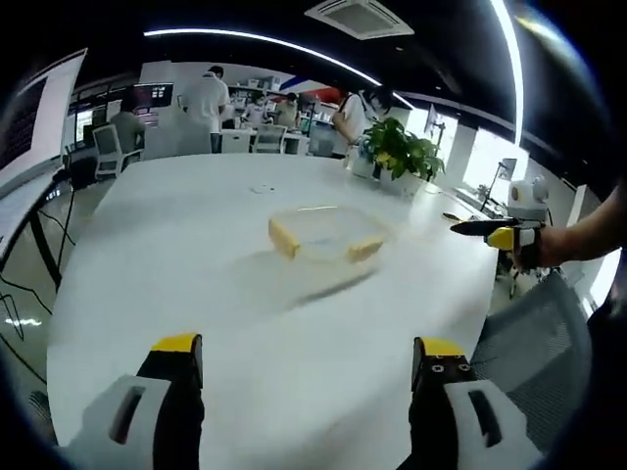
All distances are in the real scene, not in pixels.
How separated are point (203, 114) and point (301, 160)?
1.965 meters

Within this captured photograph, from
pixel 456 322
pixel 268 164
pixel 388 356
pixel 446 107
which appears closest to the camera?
pixel 388 356

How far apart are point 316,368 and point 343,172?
955 mm

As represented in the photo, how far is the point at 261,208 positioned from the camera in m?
0.454

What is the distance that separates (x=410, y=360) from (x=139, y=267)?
38.0 cm

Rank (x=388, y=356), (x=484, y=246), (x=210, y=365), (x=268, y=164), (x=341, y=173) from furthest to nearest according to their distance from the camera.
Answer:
(x=341, y=173)
(x=268, y=164)
(x=484, y=246)
(x=388, y=356)
(x=210, y=365)

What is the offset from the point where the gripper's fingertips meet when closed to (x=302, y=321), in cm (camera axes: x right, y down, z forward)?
(-0.8, 3.9, 9.9)

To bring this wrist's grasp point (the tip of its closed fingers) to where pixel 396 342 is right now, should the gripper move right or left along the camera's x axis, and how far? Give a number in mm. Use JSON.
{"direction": "right", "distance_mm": 106}

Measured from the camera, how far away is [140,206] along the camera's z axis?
1.188 ft

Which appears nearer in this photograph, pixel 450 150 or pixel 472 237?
pixel 472 237

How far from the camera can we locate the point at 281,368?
0.170 m

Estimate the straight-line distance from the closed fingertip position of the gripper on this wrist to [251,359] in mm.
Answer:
95

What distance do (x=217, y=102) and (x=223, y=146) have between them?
76.0 cm

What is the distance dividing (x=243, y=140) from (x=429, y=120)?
100.80 inches

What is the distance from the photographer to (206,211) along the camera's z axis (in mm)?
398

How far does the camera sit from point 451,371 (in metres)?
0.055

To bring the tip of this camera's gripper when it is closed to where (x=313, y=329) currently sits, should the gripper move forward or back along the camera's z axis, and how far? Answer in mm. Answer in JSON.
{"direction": "forward", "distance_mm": 93}

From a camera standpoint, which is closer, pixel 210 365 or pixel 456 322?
pixel 210 365

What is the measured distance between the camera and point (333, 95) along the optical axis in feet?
15.130

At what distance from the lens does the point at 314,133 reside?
8.012 feet

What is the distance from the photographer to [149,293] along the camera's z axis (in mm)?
196

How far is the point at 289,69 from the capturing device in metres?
3.746

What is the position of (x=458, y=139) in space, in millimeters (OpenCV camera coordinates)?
(3636, -2549, 3723)

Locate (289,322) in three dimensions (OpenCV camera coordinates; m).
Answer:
(-0.024, 0.090, 0.220)

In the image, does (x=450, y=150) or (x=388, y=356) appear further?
(x=450, y=150)

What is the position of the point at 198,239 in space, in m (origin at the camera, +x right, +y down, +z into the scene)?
(-0.188, -0.005, 0.310)

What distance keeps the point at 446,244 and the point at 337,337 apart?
0.481 m
